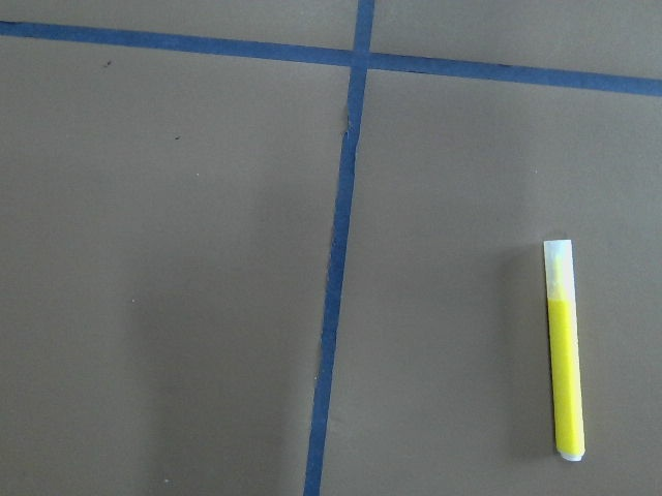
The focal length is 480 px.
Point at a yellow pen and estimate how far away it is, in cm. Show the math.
Location: (562, 307)
Opposite edges: (557, 240), (571, 460)
Apparent span = √((571 − 557)² + (460 − 240)²) = 220 px
Real span ≈ 13.5 cm
Distance from the camera = focal length × real span ÷ apparent span = 480 × 13.5 ÷ 220 = 29.5 cm
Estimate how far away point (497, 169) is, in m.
0.298
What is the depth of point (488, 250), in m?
0.298
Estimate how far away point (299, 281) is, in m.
0.303
